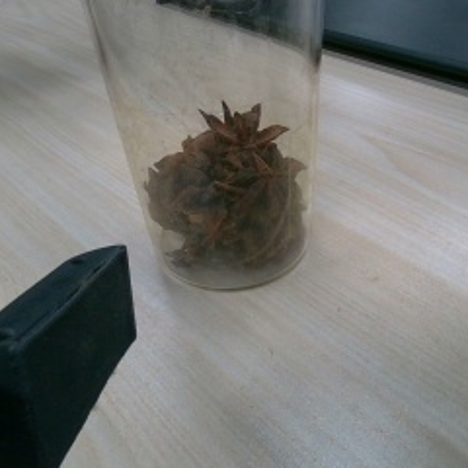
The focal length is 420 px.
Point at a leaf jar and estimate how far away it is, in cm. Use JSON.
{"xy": [209, 63], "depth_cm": 10.6}
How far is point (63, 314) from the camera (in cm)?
6.7
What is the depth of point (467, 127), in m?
0.245
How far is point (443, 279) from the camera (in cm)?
16.3
